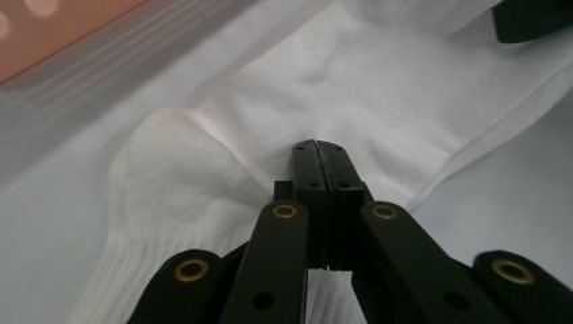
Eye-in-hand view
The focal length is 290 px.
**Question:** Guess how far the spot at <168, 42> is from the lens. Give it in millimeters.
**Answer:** Roughly 120 millimeters.

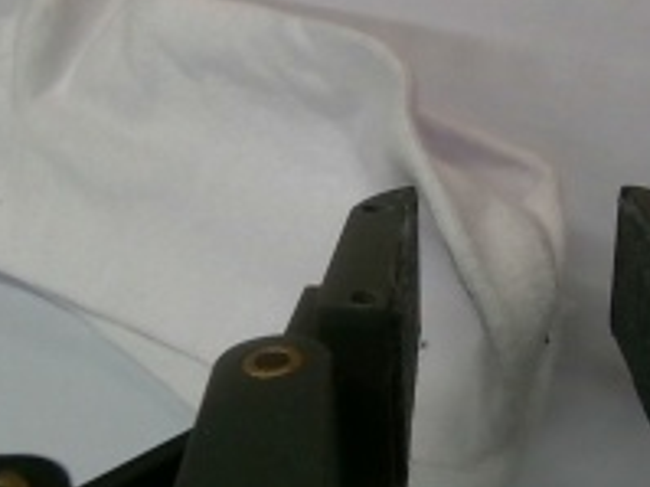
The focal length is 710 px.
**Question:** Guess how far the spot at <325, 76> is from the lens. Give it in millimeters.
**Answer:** Roughly 159 millimeters.

